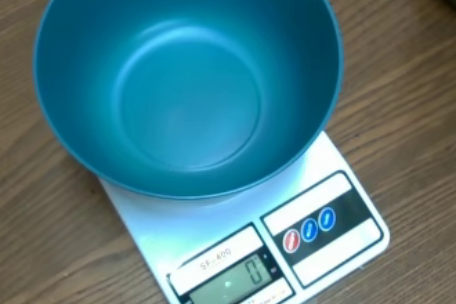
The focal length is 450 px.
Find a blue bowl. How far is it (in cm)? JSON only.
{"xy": [188, 49], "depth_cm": 31.3}
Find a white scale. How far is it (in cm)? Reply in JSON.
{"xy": [248, 250], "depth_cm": 29.9}
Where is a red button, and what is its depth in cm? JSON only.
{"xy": [293, 236], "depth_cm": 30.2}
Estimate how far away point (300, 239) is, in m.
0.30
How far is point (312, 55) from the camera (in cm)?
26.6
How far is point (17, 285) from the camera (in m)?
0.31
